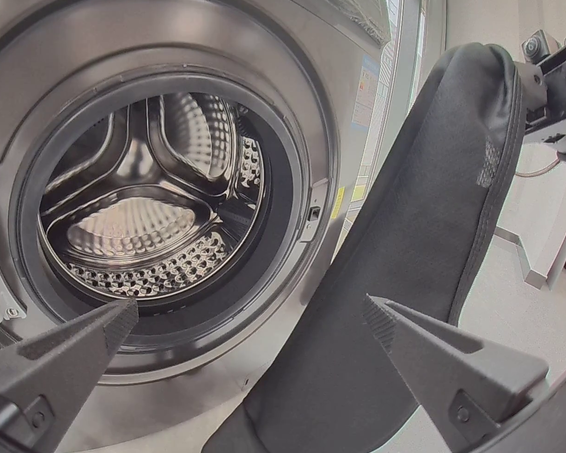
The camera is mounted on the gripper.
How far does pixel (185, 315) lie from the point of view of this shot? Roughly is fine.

~324 millimeters

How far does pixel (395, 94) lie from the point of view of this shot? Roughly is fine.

~1668 millimeters

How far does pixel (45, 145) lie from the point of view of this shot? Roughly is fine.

~106 millimeters

